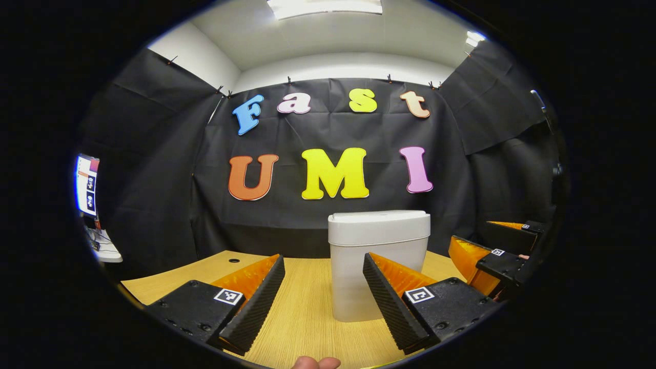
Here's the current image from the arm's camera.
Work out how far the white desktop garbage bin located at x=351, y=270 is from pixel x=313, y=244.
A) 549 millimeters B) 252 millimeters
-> A) 549 millimeters
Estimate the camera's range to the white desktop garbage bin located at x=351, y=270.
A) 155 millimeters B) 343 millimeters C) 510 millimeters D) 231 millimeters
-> D) 231 millimeters
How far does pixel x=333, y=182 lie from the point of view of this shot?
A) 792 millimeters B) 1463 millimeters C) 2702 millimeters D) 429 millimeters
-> A) 792 millimeters
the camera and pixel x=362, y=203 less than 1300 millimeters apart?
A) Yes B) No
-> A) Yes
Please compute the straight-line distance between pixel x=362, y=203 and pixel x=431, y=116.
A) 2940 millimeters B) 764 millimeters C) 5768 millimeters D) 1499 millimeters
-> B) 764 millimeters
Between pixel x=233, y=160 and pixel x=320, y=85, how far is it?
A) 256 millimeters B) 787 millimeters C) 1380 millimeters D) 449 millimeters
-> B) 787 millimeters
